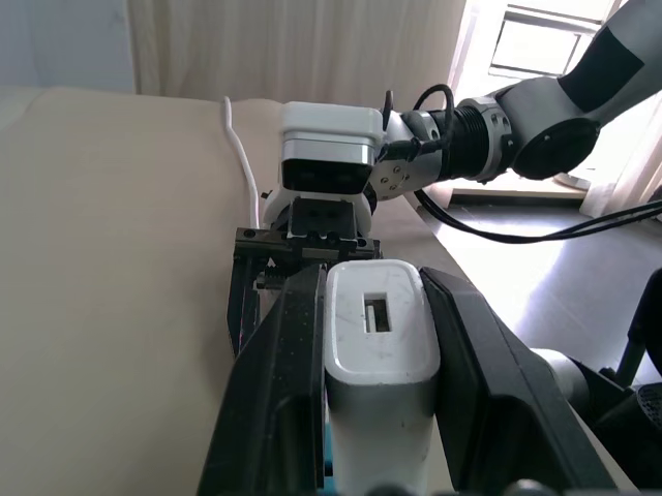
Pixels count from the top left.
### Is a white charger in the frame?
Yes

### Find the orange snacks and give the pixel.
This photo doesn't show any orange snacks.

